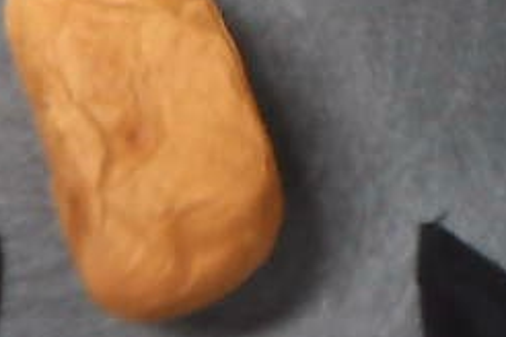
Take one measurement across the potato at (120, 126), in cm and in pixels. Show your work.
Real size ~ 4.5 cm
Edge pixels: (45, 149), (250, 88)
Size in pixels = sqrt((250 - 45)**2 + (149 - 88)**2) = 214 px
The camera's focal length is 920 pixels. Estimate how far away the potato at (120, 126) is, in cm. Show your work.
Distance from the camera = focal length * real size / size in pixels = 920 * 4.5 / 214 = 19.3 cm
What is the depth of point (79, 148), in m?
0.186
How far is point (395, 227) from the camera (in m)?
0.228
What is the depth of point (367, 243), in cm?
22.6
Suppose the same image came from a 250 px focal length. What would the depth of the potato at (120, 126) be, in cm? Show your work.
Distance from the camera = focal length * real size / size in pixels = 250 * 4.5 / 214 = 5.3 cm
